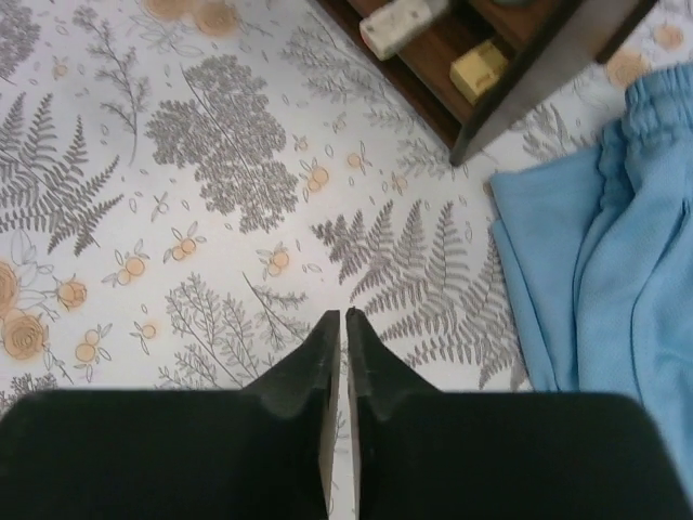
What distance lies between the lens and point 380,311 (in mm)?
259

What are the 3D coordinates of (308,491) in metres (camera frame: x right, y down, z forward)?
(-0.006, 0.034, 0.063)

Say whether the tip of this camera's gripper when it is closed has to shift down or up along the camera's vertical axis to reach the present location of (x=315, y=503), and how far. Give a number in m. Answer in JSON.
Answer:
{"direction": "down", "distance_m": 0.021}

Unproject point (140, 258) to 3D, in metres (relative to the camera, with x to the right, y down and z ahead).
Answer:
(-0.133, -0.004, 0.272)

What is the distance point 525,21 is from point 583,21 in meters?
0.023

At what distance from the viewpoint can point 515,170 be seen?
26.9cm

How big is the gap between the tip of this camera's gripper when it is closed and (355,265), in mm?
117

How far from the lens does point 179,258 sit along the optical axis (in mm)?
271

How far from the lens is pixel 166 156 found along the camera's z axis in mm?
283

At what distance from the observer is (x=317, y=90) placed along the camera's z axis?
286 mm

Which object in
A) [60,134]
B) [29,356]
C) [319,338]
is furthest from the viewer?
[60,134]

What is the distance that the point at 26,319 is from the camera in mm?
269

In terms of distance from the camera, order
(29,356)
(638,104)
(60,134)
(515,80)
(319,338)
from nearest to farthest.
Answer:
(319,338) → (515,80) → (638,104) → (29,356) → (60,134)

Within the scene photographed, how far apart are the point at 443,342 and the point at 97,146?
10.31 inches

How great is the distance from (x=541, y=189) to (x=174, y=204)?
23.3 cm

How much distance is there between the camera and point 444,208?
268 mm

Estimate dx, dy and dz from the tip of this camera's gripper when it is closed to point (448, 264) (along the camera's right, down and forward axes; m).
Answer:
(0.064, -0.019, 0.112)

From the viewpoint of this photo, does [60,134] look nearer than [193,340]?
No

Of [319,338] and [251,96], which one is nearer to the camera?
[319,338]

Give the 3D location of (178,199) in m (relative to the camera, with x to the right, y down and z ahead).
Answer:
(-0.110, -0.042, 0.277)

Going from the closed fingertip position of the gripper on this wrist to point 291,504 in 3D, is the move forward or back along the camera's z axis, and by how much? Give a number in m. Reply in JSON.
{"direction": "back", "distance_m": 0.092}

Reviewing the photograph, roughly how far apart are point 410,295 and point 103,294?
0.637 ft

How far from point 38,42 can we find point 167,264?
0.640ft

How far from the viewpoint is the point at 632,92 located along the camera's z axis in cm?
23.5

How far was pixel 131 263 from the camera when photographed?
27.1 centimetres

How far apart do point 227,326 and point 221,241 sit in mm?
54

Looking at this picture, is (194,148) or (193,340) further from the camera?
(194,148)
